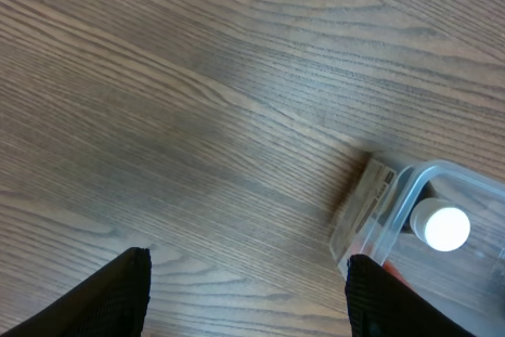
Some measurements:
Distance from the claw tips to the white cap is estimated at 173mm.
